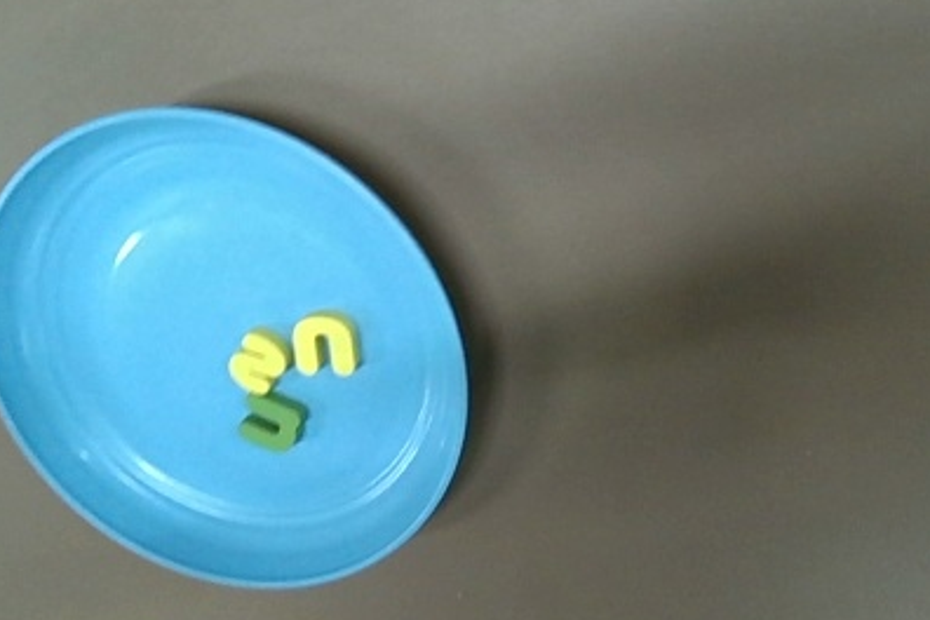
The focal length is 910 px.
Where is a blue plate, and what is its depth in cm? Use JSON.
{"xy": [165, 233], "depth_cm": 34.7}
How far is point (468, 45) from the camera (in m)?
0.31
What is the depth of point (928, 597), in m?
0.35
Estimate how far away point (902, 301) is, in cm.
31.4
